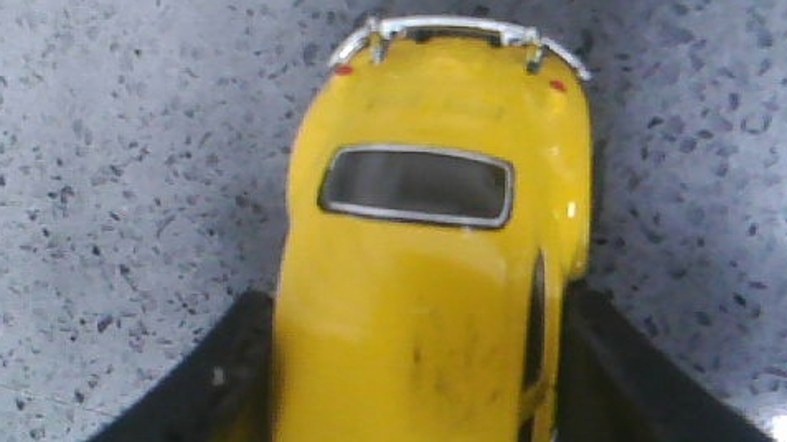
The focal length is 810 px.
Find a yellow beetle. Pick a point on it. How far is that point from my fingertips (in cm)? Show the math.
Where the fingertips would meet: pixel (414, 392), depth ~ 11.6 cm
Yellow beetle: pixel (439, 178), depth ~ 10.6 cm
Forward = object depth - fingertip depth = 10.6 - 11.6 = -1.0 cm
Right of the fingertips ~ 0.3 cm
Down from the fingertips ~ -3.1 cm
Total distance = sqrt(forward**2 + right**2 + down**2) = sqrt((-1.0)**2 + 0.3**2 + (-3.1)**2) = 3.3 cm
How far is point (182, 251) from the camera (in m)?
0.15
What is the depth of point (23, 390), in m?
0.17
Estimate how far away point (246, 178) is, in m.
0.15
